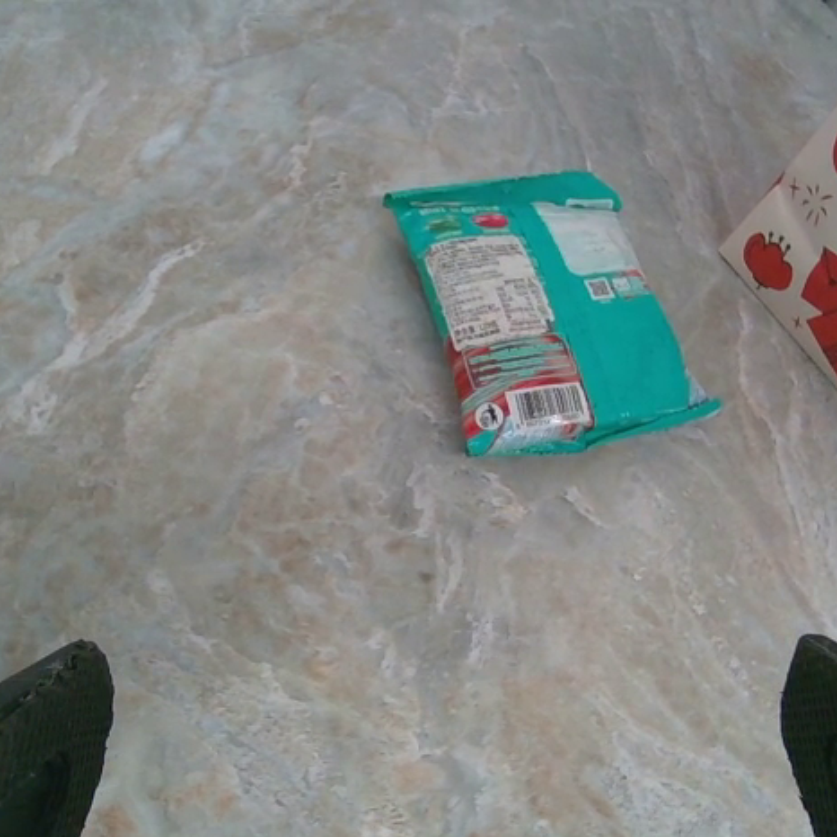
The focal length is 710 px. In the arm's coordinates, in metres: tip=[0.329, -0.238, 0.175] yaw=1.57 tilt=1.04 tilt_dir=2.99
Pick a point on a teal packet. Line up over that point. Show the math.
Teal packet: at (545, 315)
Spot straight below the gripper: (320, 783)
Error right in the picture ≈ 0.081 m
Error up in the picture ≈ 0.190 m
Picture right, in the arm's axes = (cos(yaw), sin(yaw)) = (cos(1.57), sin(1.57)) = (0.001, 1.000)
Picture up, in the arm's axes = (-sin(yaw), cos(yaw)) = (-1.000, 0.001)
Move = error right × picture right + error up × picture up = 0.081 × (0.001, 1.000) + 0.190 × (-1.000, 0.001) = (-0.190, 0.081) m
New position = tip + move = (0.329, -0.238) + (-0.190, 0.081) = (0.139, -0.157) m
Distance to move = √((-0.190)² + 0.081²) = 0.207 m
Lined up before moving (within 0.02 m)? 0.207 ≥ 0.02, so no
